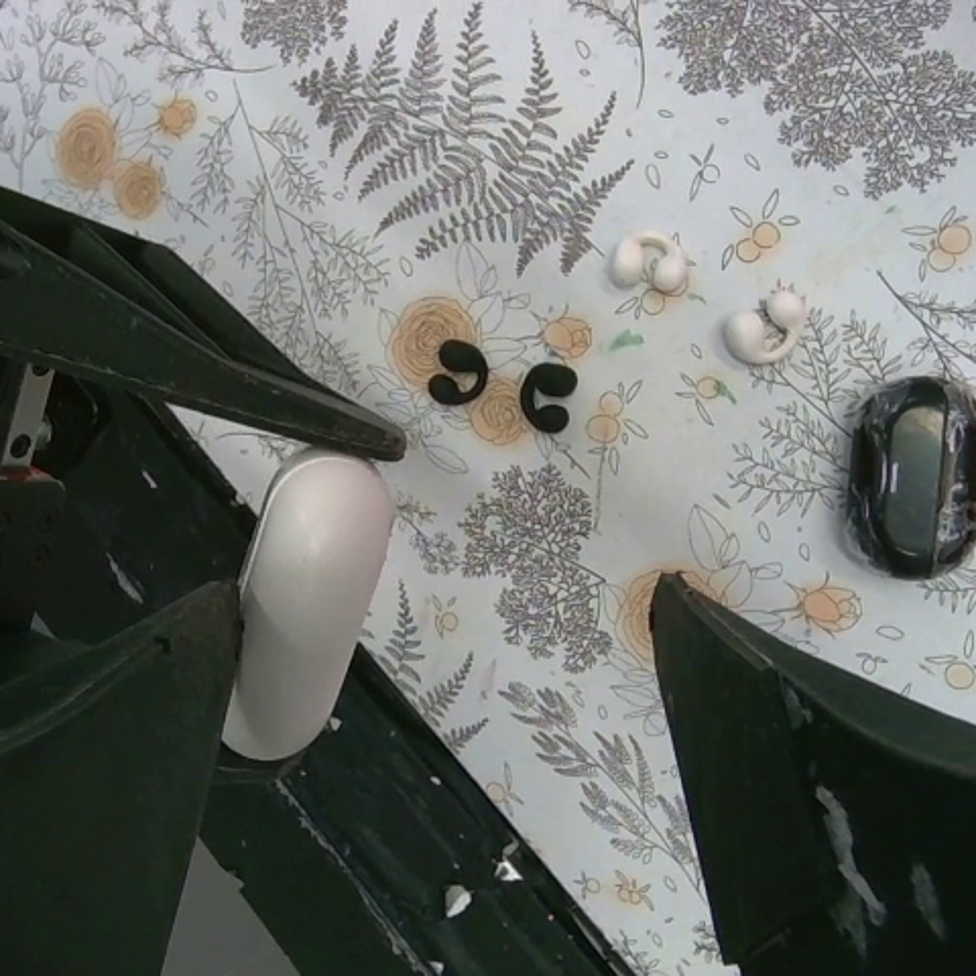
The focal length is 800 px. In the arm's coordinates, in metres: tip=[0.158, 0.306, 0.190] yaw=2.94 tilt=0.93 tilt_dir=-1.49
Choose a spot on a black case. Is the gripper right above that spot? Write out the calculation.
Black case: pixel (916, 472)
Spot straight below the gripper: (608, 550)
Offset right in the image ≈ 0.103 m
Offset up in the image ≈ 0.028 m
Image right, in the arm's axes = (cos(yaw), sin(yaw)) = (cos(2.94), sin(2.94)) = (-0.980, 0.200)
Image up, in the arm's axes = (-sin(yaw), cos(yaw)) = (-0.200, -0.980)
Move = offset right × image right + offset up × image up = 0.103 × (-0.980, 0.200) + 0.028 × (-0.200, -0.980) = (-0.107, -0.007) m
Target = tip + move = (0.158, 0.306) + (-0.107, -0.007) = (0.051, 0.299) m
Distance to move = √((-0.107)² + (-0.007)²) = 0.107 m
Lined up (within 0.02 m)? 0.107 ≥ 0.02, so no
